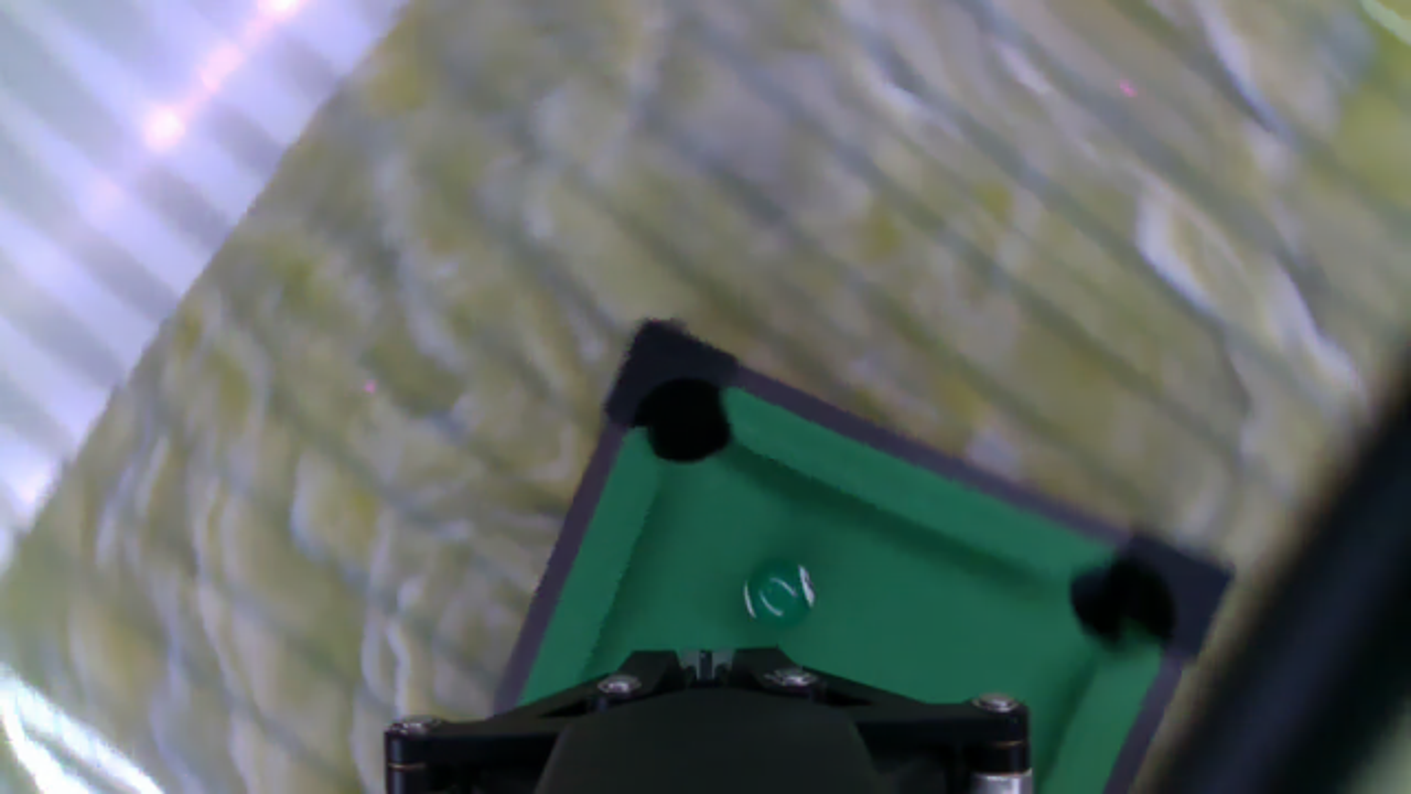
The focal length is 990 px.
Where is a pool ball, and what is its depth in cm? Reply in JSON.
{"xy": [777, 585], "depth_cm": 38.3}
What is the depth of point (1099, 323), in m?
0.426
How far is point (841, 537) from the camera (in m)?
0.387
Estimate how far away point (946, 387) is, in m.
0.431
